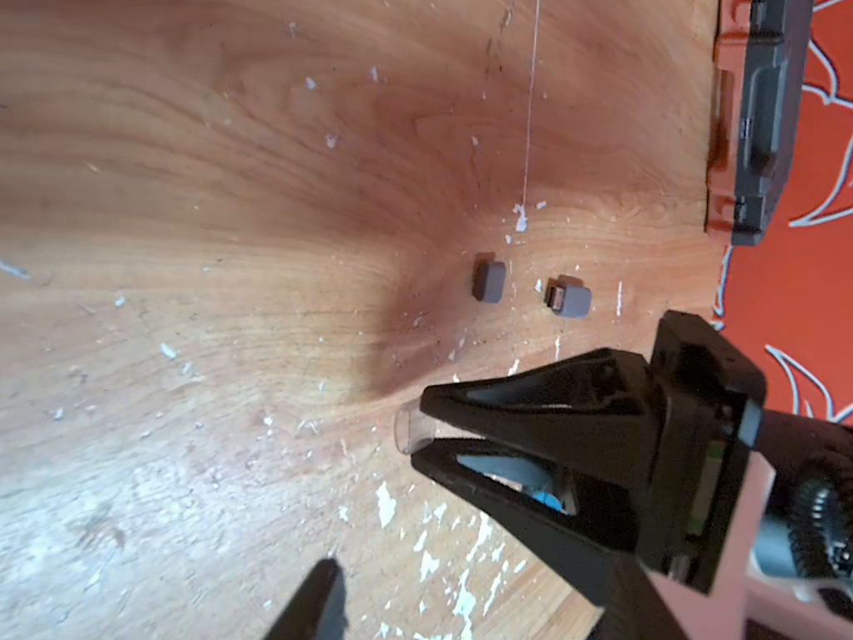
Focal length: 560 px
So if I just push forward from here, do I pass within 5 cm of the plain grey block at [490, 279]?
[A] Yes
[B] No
A
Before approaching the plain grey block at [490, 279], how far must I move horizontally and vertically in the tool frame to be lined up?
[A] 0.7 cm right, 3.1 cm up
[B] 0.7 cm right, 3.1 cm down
B
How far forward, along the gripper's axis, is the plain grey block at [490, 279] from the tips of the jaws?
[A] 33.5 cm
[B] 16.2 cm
B
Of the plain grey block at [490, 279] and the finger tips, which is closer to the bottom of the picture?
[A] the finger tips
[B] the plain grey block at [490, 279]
A
